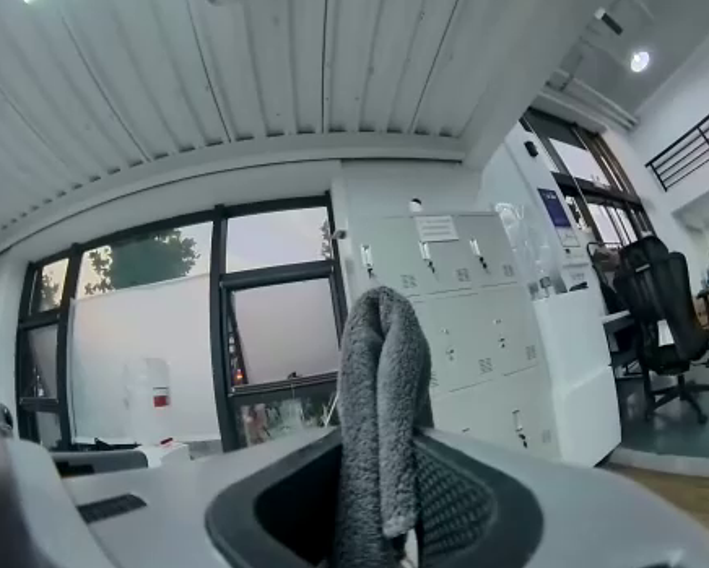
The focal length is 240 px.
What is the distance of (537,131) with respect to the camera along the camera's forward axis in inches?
117.62

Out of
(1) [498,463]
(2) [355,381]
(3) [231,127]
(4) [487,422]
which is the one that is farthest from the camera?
(3) [231,127]

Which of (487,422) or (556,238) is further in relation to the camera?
(556,238)

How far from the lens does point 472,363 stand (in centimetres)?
100.7

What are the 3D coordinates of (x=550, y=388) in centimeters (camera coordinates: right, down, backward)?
(102.3, 53.4, -98.8)

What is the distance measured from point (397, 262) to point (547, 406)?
3.554ft

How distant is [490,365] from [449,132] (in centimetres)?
200.9

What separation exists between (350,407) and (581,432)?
1566mm

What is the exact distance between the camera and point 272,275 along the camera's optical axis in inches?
71.11

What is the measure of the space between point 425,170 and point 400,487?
2.266 meters

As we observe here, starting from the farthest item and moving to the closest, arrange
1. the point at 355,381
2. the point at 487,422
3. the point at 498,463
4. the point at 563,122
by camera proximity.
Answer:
the point at 563,122
the point at 487,422
the point at 355,381
the point at 498,463

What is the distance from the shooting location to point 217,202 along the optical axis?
199.0cm

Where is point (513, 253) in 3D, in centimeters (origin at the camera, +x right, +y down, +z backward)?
(89.7, -19.0, -123.7)

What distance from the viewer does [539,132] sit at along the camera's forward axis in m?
2.980

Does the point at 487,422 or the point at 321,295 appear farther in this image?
the point at 321,295

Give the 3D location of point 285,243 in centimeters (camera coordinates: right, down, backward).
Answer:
(-57.8, -34.3, -203.4)

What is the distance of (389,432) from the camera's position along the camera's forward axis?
0.083m

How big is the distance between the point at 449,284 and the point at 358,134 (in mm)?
1514

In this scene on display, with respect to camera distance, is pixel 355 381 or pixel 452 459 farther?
pixel 355 381

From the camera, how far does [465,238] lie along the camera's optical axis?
123.3 cm

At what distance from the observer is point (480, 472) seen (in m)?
0.054

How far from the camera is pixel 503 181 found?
206.1 centimetres
